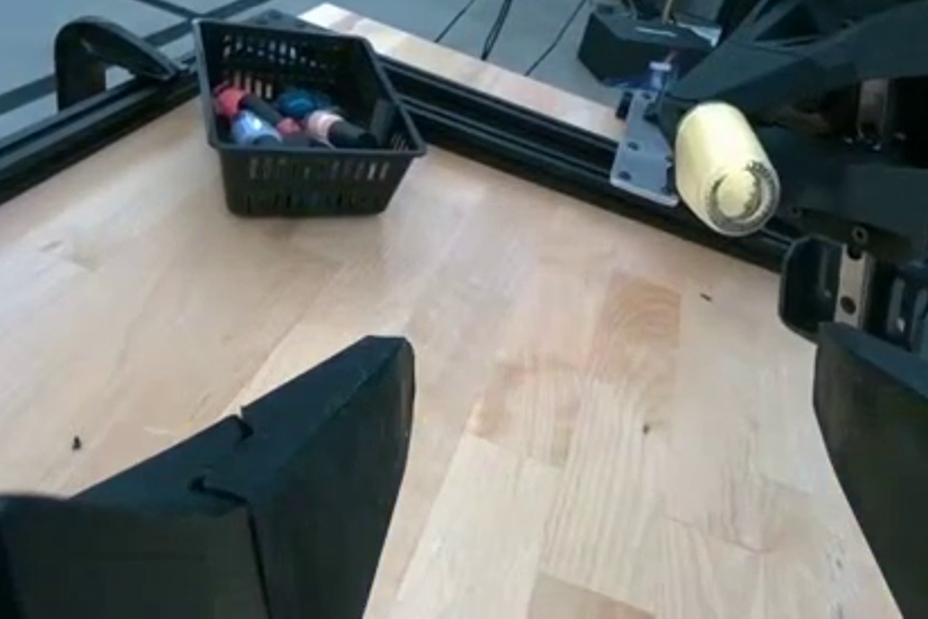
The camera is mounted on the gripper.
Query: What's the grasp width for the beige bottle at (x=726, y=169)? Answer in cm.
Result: About 2 centimetres, judging by the image.
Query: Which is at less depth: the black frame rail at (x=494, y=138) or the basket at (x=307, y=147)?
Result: The basket, by the look of it.
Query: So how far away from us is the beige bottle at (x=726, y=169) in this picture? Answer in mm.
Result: The camera is 157 millimetres from the beige bottle at (x=726, y=169).
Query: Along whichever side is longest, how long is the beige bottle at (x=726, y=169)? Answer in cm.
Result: That's around 3 centimetres.
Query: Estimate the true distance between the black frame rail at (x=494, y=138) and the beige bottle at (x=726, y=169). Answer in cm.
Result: Close to 38 centimetres.
